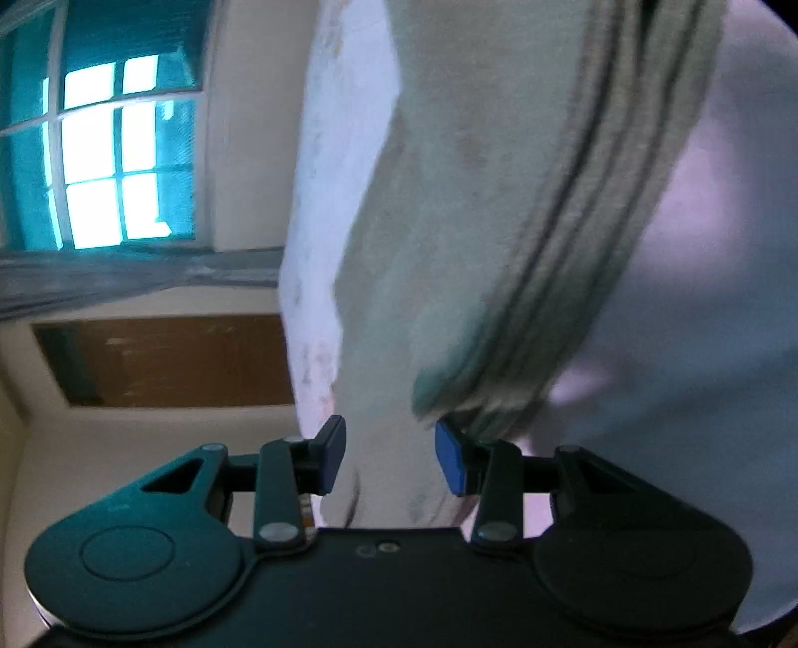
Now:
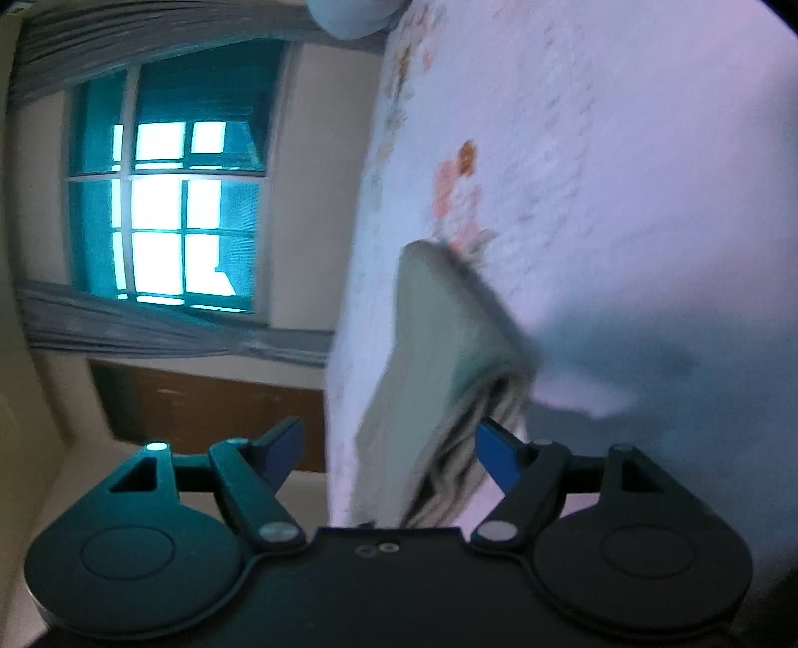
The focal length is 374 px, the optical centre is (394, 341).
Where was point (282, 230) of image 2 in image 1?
[222, 144]
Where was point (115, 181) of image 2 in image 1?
[44, 124]
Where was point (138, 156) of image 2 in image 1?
[68, 100]
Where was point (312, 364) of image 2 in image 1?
[263, 284]
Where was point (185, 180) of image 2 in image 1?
[117, 107]
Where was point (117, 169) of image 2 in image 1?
[45, 111]
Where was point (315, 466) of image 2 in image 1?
[279, 397]
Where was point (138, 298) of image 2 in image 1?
[76, 244]
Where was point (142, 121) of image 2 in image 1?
[71, 58]
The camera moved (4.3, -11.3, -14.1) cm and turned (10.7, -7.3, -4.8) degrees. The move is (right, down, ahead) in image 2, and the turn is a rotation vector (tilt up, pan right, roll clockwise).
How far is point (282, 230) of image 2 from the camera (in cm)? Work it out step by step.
In image 1: (222, 144)
Lens distortion: too large to triangulate
Depth by eye ≈ 179.8 cm
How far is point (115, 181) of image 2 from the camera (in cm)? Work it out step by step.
In image 1: (44, 124)
Lens distortion: too large to triangulate
Depth by eye ≈ 153.8 cm
